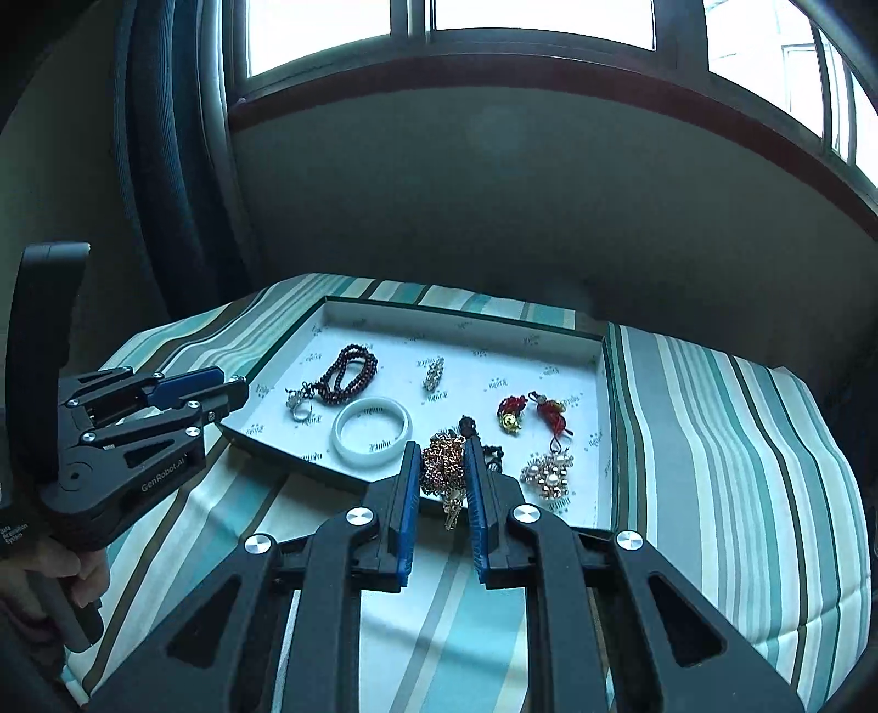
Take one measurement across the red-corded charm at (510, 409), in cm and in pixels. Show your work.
True size ≈ 3.1 cm
Endpoints: (506, 432), (514, 396)
Apparent size = √((514 - 506)² + (432 - 396)²) = 37 px
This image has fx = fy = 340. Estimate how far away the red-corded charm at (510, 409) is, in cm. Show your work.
Depth = focal length · true size / apparent size = 340 · 3.1 / 37 = 28.5 cm
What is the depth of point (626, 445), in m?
0.257
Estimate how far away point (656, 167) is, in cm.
42.9
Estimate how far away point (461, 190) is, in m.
0.585
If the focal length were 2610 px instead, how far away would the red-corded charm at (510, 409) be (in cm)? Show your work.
Depth = focal length · true size / apparent size = 2610 · 3.1 / 37 = 218.7 cm
